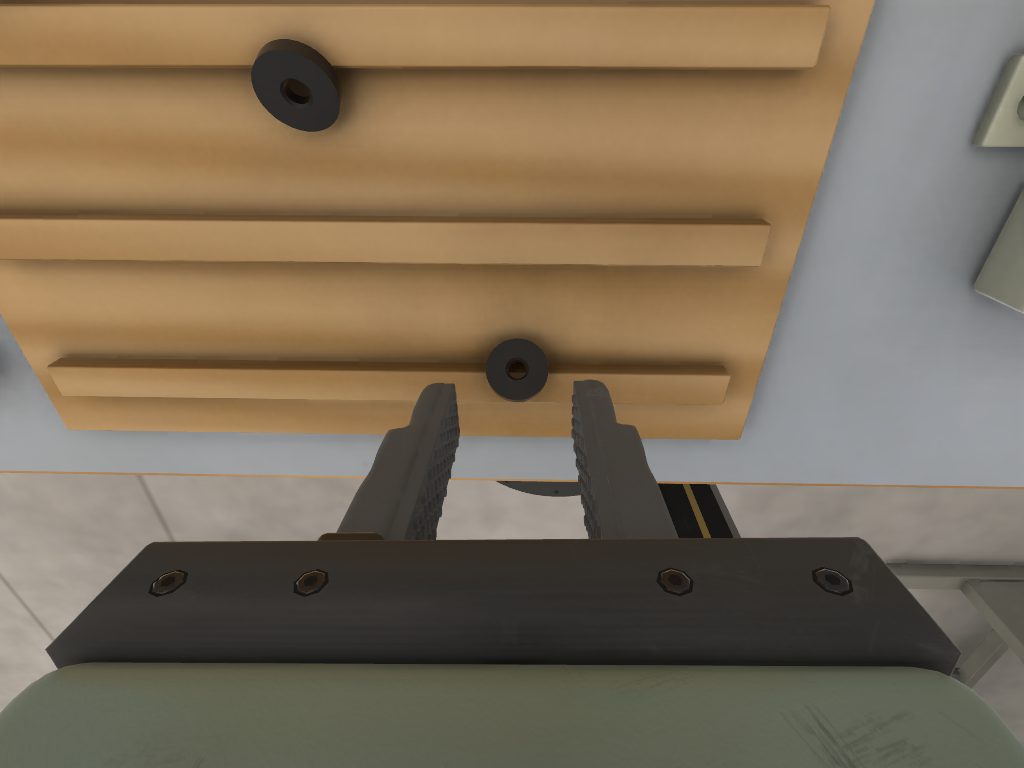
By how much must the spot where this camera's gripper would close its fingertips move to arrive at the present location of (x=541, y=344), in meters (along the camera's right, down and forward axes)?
(0.010, -0.023, 0.024)

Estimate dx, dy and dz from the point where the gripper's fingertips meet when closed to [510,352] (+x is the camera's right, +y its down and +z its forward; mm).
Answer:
(-2, -20, 18)

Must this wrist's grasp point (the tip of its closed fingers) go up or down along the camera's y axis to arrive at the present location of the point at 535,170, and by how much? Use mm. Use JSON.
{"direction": "up", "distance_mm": 75}

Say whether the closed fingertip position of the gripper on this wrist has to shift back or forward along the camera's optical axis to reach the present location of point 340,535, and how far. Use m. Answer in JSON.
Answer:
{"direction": "back", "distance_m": 0.072}

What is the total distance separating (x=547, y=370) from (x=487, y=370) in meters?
0.022

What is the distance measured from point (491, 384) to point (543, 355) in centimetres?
2.2

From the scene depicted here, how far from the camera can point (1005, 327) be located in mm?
190

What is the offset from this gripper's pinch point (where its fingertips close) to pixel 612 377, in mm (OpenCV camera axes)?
(37, -10, 22)

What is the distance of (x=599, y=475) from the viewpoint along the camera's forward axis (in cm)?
11.2

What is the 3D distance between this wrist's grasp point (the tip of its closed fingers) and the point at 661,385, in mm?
61

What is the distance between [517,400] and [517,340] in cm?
2.2

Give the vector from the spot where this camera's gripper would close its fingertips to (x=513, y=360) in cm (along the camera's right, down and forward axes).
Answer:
(0.0, -1.7, 1.8)

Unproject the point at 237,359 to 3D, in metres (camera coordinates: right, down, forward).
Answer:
(-0.107, -0.010, 0.194)

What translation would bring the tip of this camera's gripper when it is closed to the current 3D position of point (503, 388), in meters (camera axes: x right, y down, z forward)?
(-0.004, -0.006, 0.015)

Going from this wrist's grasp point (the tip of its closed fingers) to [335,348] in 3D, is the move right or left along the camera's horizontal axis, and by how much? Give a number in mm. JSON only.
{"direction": "left", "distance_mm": 69}

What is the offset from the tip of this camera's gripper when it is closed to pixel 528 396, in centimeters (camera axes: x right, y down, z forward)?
(0.5, -0.4, 1.5)

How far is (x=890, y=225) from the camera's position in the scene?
0.561 ft

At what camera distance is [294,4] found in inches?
5.09

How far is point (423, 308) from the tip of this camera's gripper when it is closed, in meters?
0.052

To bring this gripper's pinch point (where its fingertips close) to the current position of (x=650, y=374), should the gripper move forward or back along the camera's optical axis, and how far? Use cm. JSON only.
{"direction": "forward", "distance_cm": 2.1}
